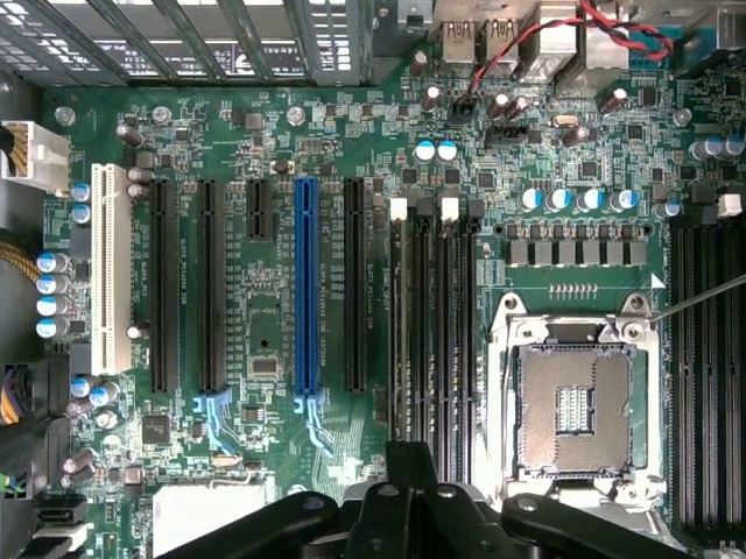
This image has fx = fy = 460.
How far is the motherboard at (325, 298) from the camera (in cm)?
20.1
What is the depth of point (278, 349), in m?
0.201
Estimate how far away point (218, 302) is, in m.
0.196
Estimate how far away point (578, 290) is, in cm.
20.2
